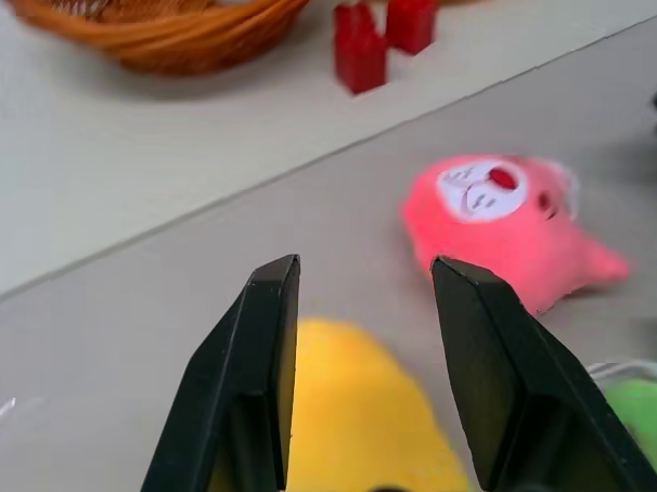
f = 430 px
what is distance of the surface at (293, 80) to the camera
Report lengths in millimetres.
344 millimetres
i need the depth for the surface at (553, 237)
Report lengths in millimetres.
182 millimetres
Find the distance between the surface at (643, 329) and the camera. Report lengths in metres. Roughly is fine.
0.20 metres
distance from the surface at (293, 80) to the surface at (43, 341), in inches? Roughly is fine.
10 inches
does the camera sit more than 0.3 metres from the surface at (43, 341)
no
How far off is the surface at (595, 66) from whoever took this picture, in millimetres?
337 millimetres
